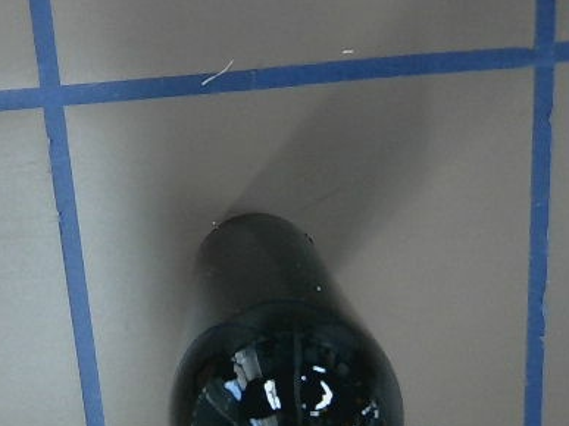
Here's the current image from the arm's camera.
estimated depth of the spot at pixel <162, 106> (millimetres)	331
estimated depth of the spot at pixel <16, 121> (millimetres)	325
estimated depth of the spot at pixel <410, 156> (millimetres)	349
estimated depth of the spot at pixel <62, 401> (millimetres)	360
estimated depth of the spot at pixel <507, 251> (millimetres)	365
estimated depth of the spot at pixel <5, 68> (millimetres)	319
